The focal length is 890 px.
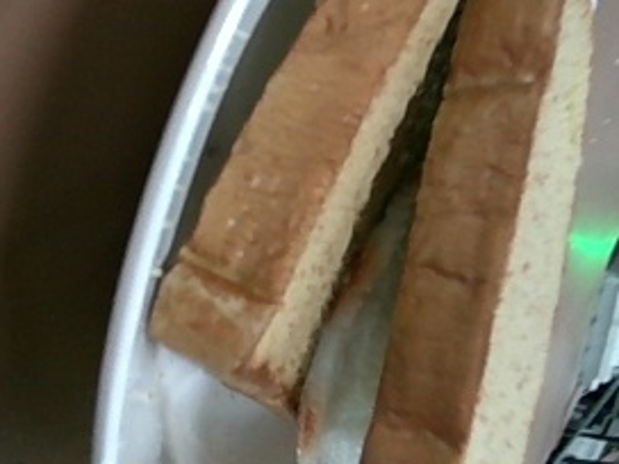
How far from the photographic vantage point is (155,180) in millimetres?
110

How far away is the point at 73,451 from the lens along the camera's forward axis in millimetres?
167

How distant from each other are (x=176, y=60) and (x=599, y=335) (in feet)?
2.453

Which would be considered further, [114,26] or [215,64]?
[114,26]

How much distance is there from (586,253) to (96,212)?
56.8cm

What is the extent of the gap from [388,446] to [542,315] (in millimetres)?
70

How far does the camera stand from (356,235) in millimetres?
154

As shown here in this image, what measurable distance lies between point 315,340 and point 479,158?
0.146 ft

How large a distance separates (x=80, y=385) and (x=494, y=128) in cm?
8.9

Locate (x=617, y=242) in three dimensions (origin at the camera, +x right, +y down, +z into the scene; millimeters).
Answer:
(266, 8, 800)

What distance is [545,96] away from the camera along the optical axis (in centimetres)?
16.3

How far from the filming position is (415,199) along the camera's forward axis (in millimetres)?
169

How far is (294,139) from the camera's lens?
12.0cm

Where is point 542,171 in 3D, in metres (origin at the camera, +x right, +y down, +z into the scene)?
(0.045, -0.012, 0.177)

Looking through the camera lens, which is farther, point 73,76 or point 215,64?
point 73,76

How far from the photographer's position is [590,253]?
26.61 inches

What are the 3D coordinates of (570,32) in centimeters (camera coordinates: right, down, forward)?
(5.0, -3.8, 17.3)

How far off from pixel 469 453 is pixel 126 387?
0.251 feet

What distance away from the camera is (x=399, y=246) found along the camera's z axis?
177 millimetres

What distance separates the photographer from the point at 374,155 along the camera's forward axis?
0.459 feet
